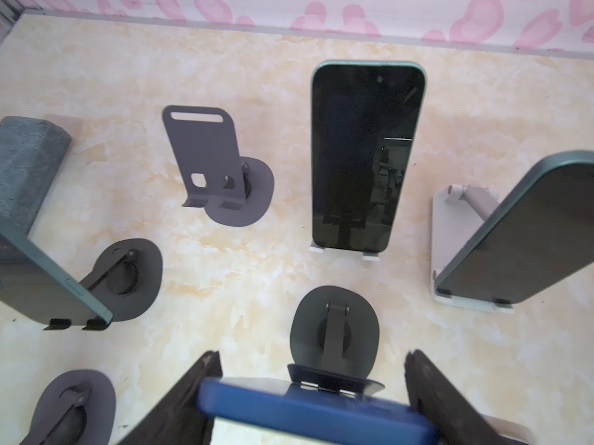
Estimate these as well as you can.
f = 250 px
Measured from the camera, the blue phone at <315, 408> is 6.4 cm away.
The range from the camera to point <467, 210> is 24.6 cm.
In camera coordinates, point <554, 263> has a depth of 15.6 cm.
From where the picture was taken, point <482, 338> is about 21.9 cm away.
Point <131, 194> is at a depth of 31.5 cm.
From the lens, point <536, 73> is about 29.3 cm away.
